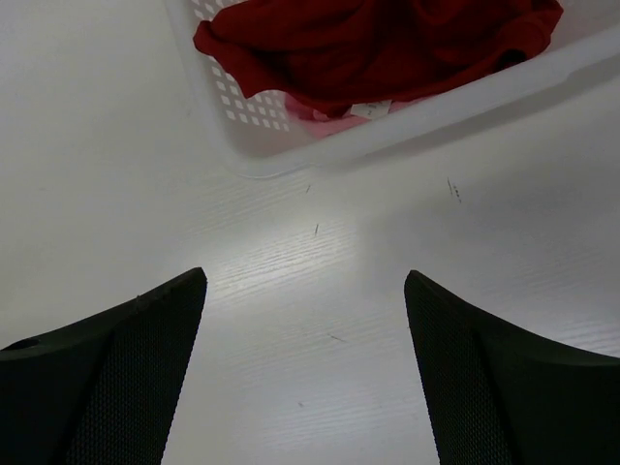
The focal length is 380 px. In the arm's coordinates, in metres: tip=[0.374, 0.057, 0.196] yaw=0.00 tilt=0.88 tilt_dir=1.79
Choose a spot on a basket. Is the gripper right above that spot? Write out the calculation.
Basket: at (436, 110)
Going straight down, the gripper lands at: (370, 248)
Error right in the picture ≈ 0.052 m
Error up in the picture ≈ 0.083 m
Picture right, in the arm's axes = (cos(yaw), sin(yaw)) = (cos(0.00), sin(0.00)) = (1.000, 0.000)
Picture up, in the arm's axes = (-sin(yaw), cos(yaw)) = (0.000, 1.000)
Move = error right * picture right + error up * picture up = 0.052 * (1.000, 0.000) + 0.083 * (0.000, 1.000) = (0.052, 0.083) m
Target = tip + move = (0.374, 0.057) + (0.052, 0.083) = (0.426, 0.140) m
Distance to move = sqrt(0.052^2 + 0.083^2) = 0.098 m
Lined up (within 0.02 m)? 0.098 >= 0.02, so no
